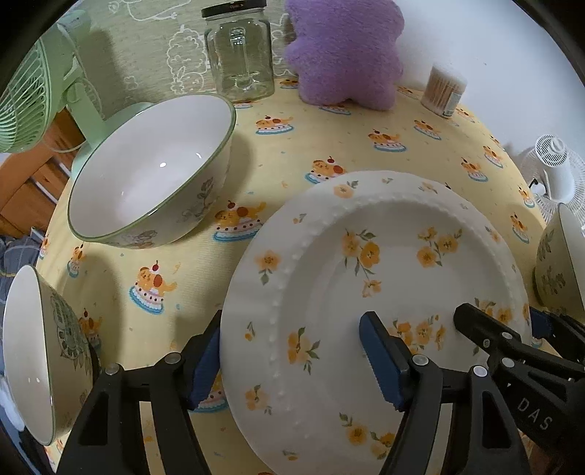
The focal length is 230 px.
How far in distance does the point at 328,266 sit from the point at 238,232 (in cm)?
6.8

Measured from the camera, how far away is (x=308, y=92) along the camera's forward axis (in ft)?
0.679

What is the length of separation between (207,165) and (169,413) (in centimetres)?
9.7

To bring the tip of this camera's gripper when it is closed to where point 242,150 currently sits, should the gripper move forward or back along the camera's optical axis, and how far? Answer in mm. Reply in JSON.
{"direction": "forward", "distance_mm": 56}

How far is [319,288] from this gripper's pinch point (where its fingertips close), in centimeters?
2.4

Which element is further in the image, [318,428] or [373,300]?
[373,300]

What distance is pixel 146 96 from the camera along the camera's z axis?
24.2 cm

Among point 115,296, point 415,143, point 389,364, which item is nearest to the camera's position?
point 389,364

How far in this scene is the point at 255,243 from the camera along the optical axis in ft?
0.368

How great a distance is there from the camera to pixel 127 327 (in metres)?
0.124

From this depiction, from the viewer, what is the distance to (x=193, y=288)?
0.137 m

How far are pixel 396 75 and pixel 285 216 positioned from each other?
0.749 ft

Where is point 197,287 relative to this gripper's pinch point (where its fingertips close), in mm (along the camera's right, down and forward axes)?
(-64, -14, 7)

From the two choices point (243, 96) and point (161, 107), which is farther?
point (243, 96)

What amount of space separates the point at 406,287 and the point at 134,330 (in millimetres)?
188

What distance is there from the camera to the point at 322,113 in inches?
8.34

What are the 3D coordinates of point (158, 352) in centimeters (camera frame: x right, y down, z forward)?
(-9.0, 6.4, 11.8)

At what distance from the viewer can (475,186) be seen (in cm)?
17.5

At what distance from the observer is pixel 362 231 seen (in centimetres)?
13.1

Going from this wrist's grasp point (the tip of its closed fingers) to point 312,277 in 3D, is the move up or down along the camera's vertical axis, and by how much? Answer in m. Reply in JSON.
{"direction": "up", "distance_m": 0.023}

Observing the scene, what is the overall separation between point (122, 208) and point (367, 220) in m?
0.175

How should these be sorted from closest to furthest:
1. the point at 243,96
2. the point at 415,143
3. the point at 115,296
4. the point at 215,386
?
the point at 215,386
the point at 115,296
the point at 415,143
the point at 243,96

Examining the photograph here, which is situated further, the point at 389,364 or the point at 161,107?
the point at 161,107

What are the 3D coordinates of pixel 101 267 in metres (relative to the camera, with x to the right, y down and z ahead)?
(-0.168, 0.011, 0.141)

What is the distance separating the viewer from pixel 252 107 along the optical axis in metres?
0.220

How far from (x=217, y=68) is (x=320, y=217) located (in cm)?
22.5

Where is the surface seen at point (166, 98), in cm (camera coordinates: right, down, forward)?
(-21.2, -26.0, 25.8)
